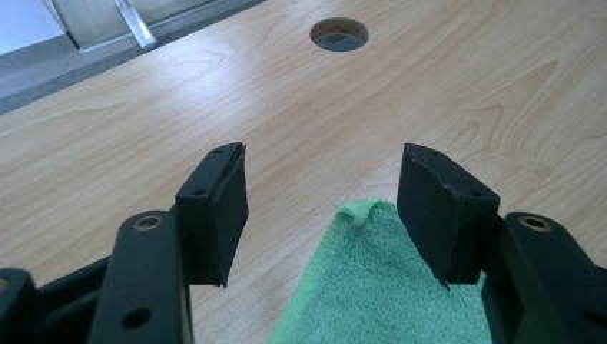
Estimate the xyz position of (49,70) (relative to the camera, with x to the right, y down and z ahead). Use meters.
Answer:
(-0.978, -0.389, 1.189)

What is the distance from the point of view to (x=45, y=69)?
46.94 inches

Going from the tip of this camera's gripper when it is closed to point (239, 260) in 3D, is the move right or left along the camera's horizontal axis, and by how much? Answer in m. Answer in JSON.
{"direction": "left", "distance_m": 0.042}

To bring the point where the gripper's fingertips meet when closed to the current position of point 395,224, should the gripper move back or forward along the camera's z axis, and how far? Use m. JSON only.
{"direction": "forward", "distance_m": 0.044}

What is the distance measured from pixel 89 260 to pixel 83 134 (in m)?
0.09

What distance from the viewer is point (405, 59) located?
23.7cm

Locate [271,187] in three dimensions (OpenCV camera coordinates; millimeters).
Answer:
(-18, 9, 179)

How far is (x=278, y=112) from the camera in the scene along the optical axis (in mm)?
211

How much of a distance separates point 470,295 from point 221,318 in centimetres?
11.0

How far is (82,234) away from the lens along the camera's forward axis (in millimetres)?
166

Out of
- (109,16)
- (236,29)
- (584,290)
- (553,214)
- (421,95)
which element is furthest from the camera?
(109,16)

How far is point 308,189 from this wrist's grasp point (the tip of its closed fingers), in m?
0.07

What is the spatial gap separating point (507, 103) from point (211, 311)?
222 millimetres

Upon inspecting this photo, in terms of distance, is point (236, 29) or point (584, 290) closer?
point (584, 290)

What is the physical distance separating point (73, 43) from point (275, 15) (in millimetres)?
1432

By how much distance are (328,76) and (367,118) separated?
0.05m

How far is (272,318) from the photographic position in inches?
5.51

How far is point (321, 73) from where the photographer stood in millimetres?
232

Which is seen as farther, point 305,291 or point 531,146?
point 531,146

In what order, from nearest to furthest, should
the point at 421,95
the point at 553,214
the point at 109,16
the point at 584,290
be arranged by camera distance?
the point at 584,290
the point at 553,214
the point at 421,95
the point at 109,16

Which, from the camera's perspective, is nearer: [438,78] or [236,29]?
[438,78]

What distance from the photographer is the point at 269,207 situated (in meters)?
0.17

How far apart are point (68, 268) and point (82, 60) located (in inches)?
55.22

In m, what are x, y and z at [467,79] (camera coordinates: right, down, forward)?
(0.120, -0.066, 0.223)

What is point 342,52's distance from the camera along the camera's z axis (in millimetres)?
250

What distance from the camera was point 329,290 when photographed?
0.479 ft

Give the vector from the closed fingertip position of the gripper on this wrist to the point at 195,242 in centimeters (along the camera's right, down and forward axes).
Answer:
(-3.8, 1.2, -3.3)
